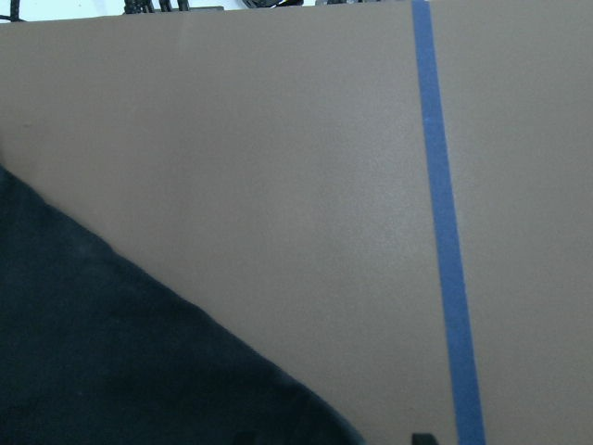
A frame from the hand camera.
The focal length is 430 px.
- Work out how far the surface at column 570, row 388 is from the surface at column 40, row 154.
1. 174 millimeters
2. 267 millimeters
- 2
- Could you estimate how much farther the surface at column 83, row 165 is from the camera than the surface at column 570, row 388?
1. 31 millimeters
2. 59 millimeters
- 2
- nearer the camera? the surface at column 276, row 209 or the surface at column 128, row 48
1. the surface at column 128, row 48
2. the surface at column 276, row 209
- 2
